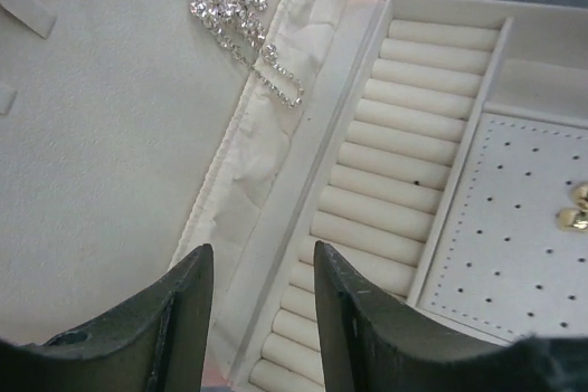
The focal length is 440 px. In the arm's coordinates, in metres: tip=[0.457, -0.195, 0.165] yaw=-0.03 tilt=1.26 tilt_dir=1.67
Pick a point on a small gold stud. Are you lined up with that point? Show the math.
Small gold stud: at (572, 220)
Where the gripper would land, going straight down: (325, 288)
Gap right in the image ≈ 0.110 m
Gap up in the image ≈ 0.021 m
Image right, in the arm's axes = (cos(yaw), sin(yaw)) = (cos(-0.03), sin(-0.03)) = (1.000, -0.030)
Image up, in the arm's axes = (-sin(yaw), cos(yaw)) = (0.030, 1.000)
Move = gap right · image right + gap up · image up = 0.110 · (1.000, -0.030) + 0.021 · (0.030, 1.000) = (0.111, 0.018) m
New position = tip + move = (0.457, -0.195) + (0.111, 0.018) = (0.568, -0.177) m
Distance to move = √(0.111² + 0.018²) = 0.112 m
Lined up (within 0.02 m)? 0.112 ≥ 0.02, so no
